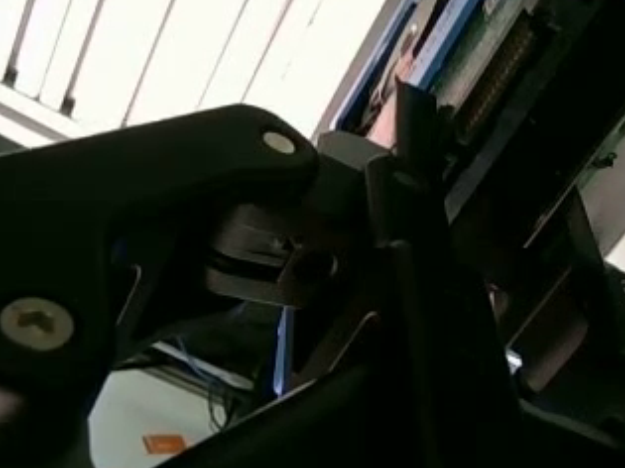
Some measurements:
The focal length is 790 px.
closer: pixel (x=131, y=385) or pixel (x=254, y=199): pixel (x=254, y=199)
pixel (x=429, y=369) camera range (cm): 8.0
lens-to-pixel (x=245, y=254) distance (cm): 10.9
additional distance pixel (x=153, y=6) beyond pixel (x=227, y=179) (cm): 39.0
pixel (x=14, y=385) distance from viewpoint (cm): 6.8
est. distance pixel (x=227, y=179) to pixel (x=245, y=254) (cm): 1.2
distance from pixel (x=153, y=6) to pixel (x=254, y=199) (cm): 41.9
